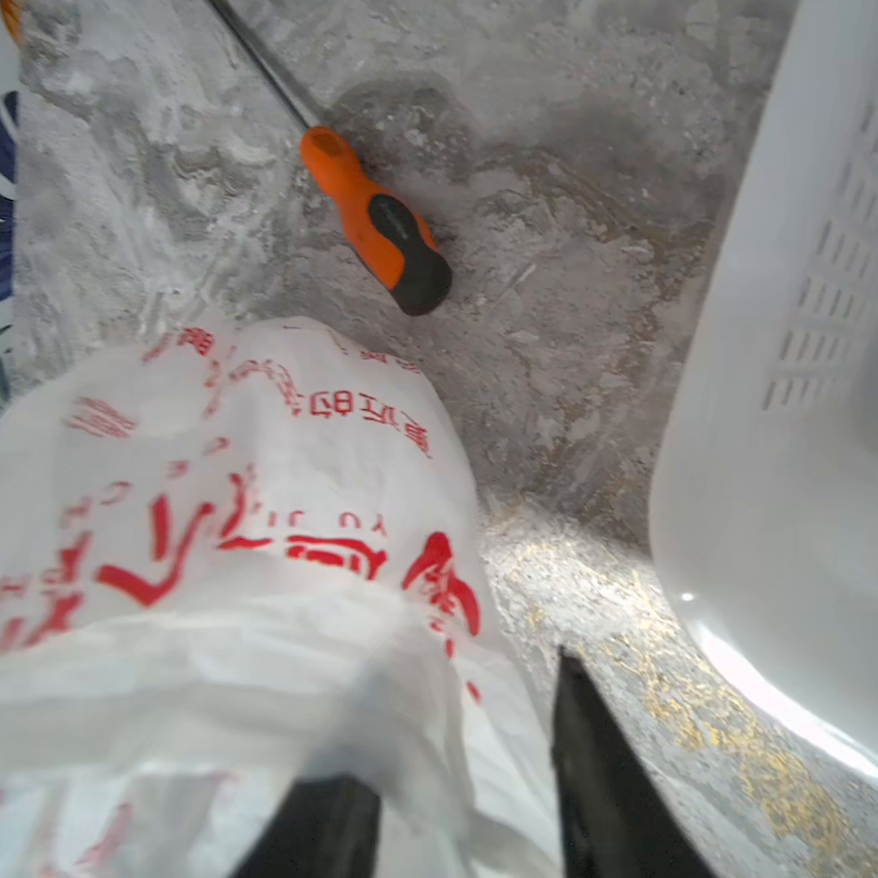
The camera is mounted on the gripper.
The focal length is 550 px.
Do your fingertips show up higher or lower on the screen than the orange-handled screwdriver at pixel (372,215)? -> In the picture, the fingertips appear lower than the orange-handled screwdriver at pixel (372,215).
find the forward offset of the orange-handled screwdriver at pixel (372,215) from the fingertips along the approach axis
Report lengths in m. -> 0.183 m.
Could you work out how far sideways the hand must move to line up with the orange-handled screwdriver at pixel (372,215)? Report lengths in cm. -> From here, 4.7 cm to the left.
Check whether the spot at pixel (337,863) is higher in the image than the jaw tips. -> No.
